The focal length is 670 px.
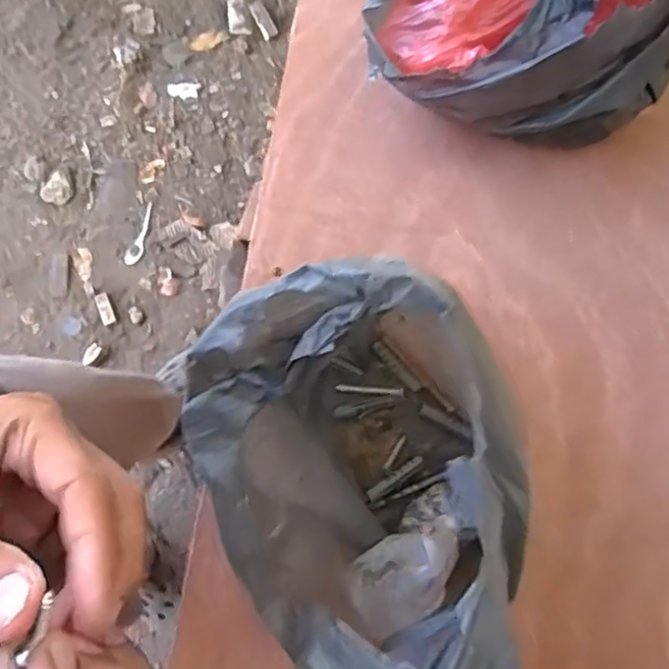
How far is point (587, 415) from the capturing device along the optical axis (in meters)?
0.437

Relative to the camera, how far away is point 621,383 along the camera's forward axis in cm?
44.2

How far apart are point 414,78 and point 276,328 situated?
0.218 m

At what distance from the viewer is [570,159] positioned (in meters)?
0.465

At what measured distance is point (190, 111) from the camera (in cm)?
166.8

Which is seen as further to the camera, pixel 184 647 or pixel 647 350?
pixel 647 350

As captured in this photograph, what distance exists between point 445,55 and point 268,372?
23.0cm

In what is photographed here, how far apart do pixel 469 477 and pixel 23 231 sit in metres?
1.577

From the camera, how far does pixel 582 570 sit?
419 mm

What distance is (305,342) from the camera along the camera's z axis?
0.850 ft

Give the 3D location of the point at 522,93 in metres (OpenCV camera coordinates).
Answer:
(0.110, -0.142, 0.391)

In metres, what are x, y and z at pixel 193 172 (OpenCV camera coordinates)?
(-0.353, -0.407, 1.620)

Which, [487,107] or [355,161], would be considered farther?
[355,161]

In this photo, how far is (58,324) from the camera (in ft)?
4.980

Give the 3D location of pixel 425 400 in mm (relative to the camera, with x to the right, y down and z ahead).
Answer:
(55, 40, 427)

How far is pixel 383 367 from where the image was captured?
1.405 ft

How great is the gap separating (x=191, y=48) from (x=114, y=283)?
2.259 feet

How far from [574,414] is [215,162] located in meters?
1.358

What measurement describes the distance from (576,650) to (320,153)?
1.129 feet

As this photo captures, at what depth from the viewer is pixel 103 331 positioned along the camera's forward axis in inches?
59.67

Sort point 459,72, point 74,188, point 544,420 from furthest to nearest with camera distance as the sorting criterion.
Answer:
1. point 74,188
2. point 544,420
3. point 459,72

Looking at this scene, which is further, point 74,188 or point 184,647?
point 74,188

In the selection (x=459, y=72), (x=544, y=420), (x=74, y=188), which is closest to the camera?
(x=459, y=72)
